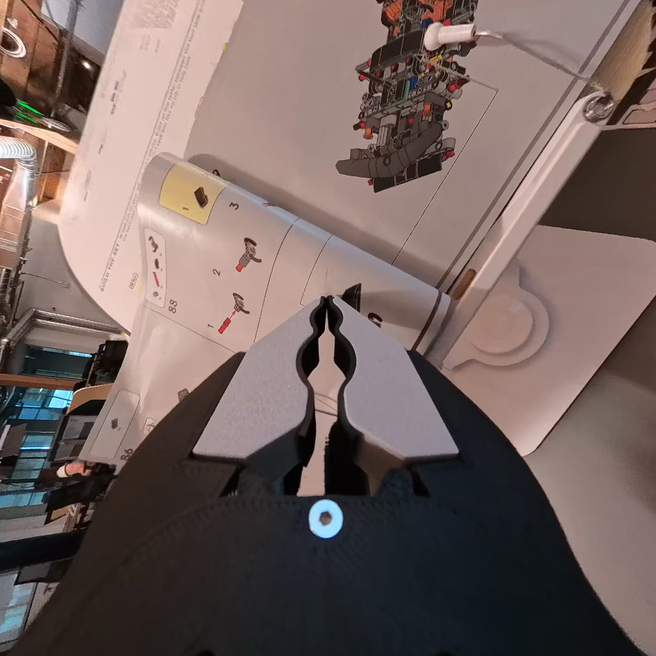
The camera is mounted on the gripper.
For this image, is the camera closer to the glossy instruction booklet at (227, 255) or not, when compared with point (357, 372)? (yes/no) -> no
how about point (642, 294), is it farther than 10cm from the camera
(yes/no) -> yes
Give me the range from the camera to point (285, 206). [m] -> 0.17m
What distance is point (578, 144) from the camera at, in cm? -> 13cm
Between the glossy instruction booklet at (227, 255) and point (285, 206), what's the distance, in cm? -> 5cm
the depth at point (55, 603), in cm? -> 4cm
